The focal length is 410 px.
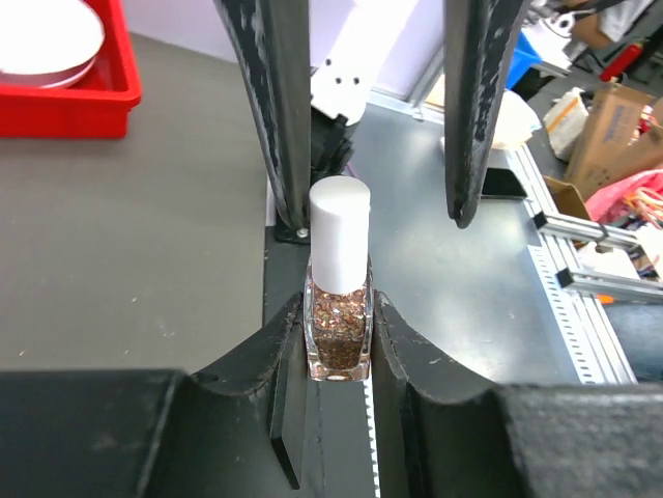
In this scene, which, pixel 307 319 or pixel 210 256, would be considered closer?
pixel 307 319

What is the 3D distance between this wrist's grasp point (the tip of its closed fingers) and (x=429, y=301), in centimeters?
43.4

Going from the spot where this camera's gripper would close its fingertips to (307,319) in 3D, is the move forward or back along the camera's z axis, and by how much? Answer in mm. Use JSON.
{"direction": "back", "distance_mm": 30}

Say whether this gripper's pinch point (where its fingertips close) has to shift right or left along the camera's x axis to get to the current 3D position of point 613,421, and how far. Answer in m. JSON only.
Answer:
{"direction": "right", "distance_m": 0.020}

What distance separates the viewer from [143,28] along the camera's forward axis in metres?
0.643

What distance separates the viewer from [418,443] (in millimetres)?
54

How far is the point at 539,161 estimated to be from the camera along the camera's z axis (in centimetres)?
267.4

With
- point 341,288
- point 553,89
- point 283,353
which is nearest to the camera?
point 283,353

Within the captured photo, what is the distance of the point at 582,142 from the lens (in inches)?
99.31

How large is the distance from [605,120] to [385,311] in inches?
116.47

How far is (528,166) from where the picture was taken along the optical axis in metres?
0.877

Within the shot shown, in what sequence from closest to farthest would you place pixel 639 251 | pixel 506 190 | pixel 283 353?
pixel 283 353, pixel 506 190, pixel 639 251

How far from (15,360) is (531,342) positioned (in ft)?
2.030

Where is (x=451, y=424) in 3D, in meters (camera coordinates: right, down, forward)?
(0.013, 0.020, 0.046)

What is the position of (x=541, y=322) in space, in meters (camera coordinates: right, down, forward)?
(0.318, 0.113, 0.626)

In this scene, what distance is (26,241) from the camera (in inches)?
15.82

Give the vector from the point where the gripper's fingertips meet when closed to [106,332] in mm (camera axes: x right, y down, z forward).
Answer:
(-223, 60, 237)

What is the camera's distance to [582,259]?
765 mm

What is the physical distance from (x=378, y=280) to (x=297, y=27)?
464 mm

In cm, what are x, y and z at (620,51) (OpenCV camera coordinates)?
(293.5, -205.2, 414.7)

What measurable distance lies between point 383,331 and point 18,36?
1.974 feet

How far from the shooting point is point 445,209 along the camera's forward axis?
0.686 metres

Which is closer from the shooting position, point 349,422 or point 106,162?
point 349,422

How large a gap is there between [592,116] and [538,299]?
2.414m

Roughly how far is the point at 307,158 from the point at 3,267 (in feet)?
1.372

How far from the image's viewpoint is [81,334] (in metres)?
0.376
